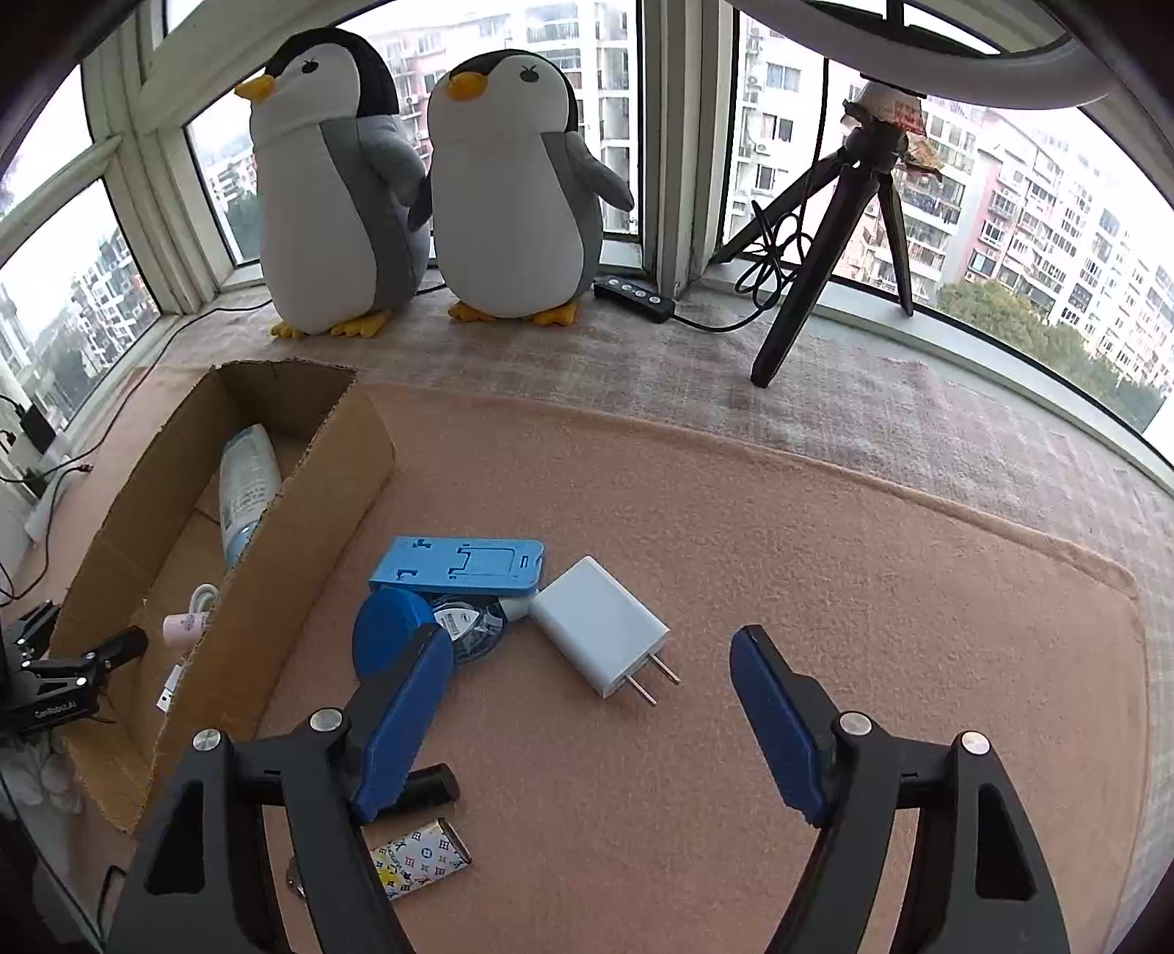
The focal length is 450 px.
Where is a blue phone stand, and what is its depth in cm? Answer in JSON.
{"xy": [460, 565], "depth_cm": 19.2}
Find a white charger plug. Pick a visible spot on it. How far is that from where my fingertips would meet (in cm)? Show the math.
Where the fingertips would meet: pixel (593, 633), depth ≈ 12.9 cm
White charger plug: pixel (602, 636), depth ≈ 16.4 cm
Forward = object depth − fingertip depth = 16.4 − 12.9 = 3.5 cm
Right of the fingertips ≈ 0.4 cm
Down from the fingertips ≈ 1.1 cm
Distance = √(forward² + right² + down²) = √(3.5² + 0.4² + 1.1²) = 3.7 cm
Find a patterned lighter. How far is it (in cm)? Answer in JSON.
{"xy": [417, 867], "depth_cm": 12.3}
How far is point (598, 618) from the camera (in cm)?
16.8
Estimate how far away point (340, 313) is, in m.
0.32
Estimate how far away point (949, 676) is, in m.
0.16
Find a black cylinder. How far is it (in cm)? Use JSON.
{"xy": [434, 781], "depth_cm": 14.1}
